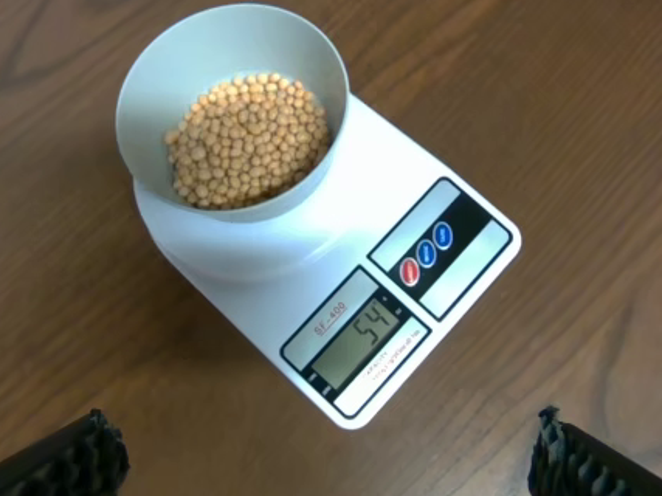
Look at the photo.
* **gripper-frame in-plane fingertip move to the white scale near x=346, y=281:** 9 mm right, 59 mm down
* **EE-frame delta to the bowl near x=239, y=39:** 52 mm left, 65 mm up, 240 mm forward
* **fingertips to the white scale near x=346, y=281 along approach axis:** 184 mm
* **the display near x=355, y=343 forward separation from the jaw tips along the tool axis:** 163 mm
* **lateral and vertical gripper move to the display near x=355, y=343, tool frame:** 14 mm right, 87 mm down
